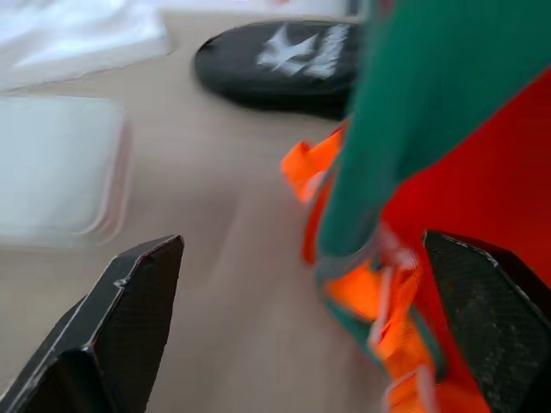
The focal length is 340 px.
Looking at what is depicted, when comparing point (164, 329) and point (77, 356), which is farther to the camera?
point (164, 329)

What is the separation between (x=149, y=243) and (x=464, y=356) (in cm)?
8.2

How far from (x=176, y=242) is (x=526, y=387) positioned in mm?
85

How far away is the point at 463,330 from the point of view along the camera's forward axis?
0.081 m

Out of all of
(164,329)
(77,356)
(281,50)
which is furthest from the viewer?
(281,50)

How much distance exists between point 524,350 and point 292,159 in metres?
0.205

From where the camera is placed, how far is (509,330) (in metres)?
0.066

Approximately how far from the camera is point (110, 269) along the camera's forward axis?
2.84 inches

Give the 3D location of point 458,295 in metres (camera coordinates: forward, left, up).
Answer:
(0.084, -0.047, -0.022)

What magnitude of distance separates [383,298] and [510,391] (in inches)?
3.84

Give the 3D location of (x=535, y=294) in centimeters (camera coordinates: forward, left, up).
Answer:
(6.3, -5.0, -1.6)

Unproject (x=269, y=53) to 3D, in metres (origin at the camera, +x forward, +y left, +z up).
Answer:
(0.436, 0.003, 0.198)

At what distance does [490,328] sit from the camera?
72mm

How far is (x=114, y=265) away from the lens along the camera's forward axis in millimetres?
74

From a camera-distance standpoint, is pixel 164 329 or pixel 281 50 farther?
pixel 281 50

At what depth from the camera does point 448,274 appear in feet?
0.295

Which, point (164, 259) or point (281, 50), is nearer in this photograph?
point (164, 259)

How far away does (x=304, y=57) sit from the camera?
420 mm

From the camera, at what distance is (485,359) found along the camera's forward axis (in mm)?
73

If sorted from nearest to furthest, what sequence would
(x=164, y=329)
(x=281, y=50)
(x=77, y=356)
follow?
(x=77, y=356) → (x=164, y=329) → (x=281, y=50)

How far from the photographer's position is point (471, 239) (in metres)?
0.086

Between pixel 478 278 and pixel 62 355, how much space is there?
0.084 metres
